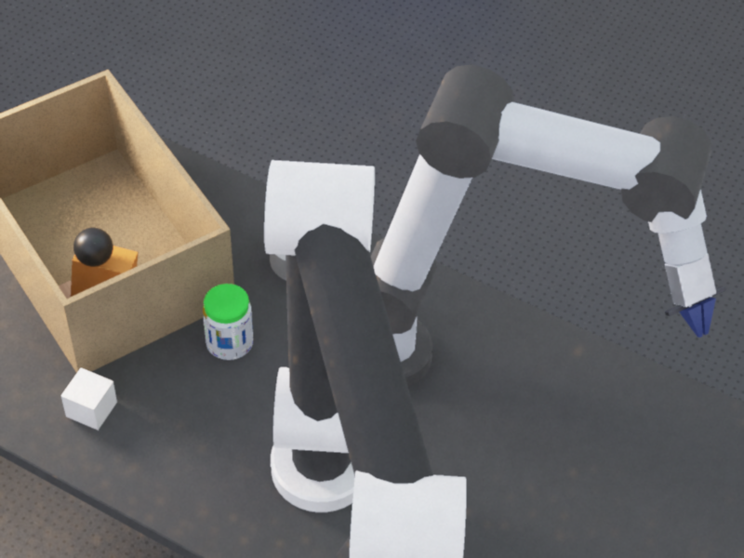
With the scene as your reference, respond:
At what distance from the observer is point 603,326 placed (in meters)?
3.181

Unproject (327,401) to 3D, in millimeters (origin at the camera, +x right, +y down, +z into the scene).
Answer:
(-56, 155, 1975)

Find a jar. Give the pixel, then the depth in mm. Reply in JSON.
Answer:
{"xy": [228, 322], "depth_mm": 2213}

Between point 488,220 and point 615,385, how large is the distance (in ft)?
3.672

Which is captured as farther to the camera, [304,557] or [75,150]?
[75,150]

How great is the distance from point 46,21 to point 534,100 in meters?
1.172

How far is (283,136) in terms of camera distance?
3493 mm

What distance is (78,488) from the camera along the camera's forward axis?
2.148 m

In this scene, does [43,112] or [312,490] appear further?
[43,112]

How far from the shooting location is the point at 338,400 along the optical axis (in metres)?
1.668

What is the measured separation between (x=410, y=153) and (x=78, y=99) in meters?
1.188

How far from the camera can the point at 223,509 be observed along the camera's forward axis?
2132 millimetres

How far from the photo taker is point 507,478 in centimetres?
217.1

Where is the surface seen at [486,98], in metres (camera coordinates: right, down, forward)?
(0.135, -0.213, 1.838)

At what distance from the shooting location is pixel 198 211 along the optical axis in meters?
2.286

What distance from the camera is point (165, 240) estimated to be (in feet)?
7.942

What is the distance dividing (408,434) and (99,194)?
1.008 meters

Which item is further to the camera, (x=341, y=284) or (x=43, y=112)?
(x=43, y=112)
